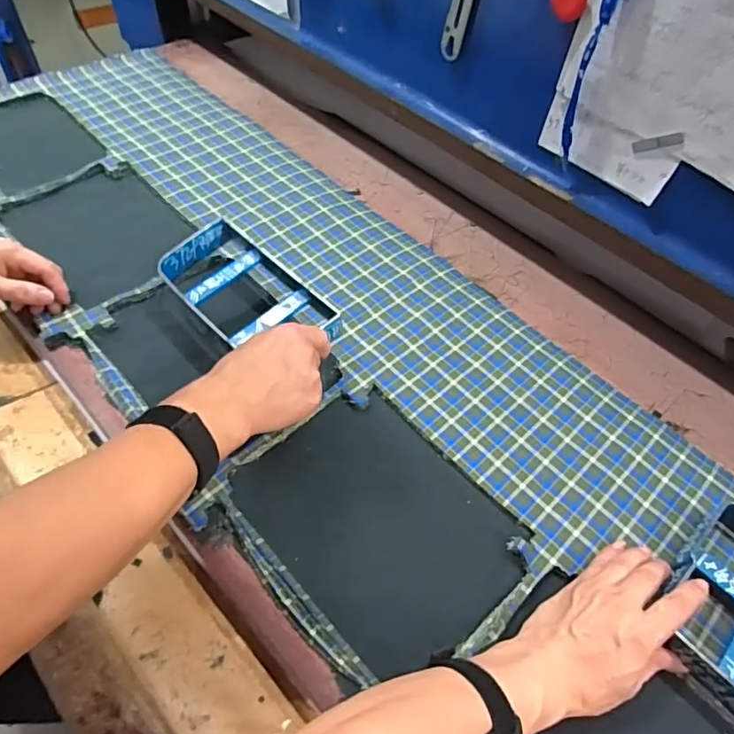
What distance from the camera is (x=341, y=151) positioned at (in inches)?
33.98

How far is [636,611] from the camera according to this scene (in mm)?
385

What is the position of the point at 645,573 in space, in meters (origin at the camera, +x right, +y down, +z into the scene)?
(0.236, 0.175, 0.421)

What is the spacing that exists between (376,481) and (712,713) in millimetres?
334

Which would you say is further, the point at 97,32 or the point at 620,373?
the point at 97,32

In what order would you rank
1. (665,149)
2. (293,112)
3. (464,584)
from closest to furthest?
1. (464,584)
2. (665,149)
3. (293,112)

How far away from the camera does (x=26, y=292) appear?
1.892 ft

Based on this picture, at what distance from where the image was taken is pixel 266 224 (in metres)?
0.71

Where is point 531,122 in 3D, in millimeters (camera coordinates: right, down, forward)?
(198, -292, 616)

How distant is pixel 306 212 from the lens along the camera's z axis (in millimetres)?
733

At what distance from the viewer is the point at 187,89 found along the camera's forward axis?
3.040ft

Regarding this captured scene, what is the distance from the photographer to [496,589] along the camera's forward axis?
0.44 metres

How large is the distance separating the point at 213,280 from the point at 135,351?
0.12m

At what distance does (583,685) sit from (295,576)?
0.793ft

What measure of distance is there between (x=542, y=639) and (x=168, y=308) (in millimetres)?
521

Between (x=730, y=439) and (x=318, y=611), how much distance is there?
19.10 inches

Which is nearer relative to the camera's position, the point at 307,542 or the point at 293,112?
the point at 307,542

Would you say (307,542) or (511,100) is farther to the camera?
(511,100)

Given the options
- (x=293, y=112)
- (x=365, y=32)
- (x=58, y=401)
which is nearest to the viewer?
(x=58, y=401)

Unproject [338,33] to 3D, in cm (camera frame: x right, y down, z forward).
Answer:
(-4.1, -48.6, 76.7)

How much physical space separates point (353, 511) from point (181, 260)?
355mm

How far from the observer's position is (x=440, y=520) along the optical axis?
480 mm

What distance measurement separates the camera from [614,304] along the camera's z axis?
2.377ft
